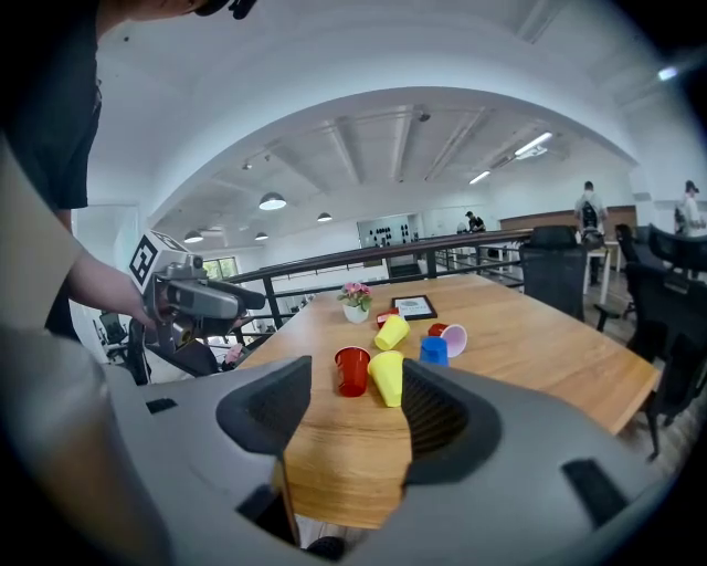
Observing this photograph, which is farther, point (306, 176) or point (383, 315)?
point (306, 176)

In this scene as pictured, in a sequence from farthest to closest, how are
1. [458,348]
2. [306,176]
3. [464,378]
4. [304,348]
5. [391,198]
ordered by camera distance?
[391,198], [306,176], [304,348], [458,348], [464,378]

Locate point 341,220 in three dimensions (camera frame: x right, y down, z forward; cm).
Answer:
(-47.1, -210.6, 575.6)

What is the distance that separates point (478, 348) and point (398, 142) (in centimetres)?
457.6

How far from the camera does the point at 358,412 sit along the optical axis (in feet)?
0.779

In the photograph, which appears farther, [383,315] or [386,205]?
[386,205]

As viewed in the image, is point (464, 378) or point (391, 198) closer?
point (464, 378)

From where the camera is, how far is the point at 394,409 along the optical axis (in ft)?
0.763

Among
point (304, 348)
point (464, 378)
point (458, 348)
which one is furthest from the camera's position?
point (304, 348)

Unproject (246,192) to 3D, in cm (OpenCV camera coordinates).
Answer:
(-291.6, -233.3, 373.6)

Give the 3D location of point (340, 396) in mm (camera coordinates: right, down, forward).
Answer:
(-27, 223, 279)

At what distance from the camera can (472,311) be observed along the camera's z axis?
495mm

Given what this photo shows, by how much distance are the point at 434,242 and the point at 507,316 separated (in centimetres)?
71.2

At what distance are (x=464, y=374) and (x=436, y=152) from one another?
5.455 metres

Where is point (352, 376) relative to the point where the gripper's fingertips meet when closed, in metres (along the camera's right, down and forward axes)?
(0.003, 0.120, 0.166)

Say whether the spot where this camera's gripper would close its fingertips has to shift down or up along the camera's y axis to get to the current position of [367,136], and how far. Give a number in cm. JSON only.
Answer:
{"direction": "up", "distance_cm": 327.1}

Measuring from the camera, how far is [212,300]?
14.8 centimetres

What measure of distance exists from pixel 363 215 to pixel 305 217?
2.106m

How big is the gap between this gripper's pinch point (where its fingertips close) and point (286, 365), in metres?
0.038

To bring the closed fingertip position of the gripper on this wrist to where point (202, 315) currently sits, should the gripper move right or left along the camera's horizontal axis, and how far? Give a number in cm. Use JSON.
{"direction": "left", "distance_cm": 16.5}

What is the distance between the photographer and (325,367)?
1.216 feet

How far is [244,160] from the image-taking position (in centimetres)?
258.9

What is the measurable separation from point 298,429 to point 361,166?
5.425 m

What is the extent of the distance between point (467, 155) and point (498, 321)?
5.460 m

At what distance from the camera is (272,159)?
2.881 metres

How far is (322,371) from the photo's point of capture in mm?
356

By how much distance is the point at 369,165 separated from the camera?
169.92 inches
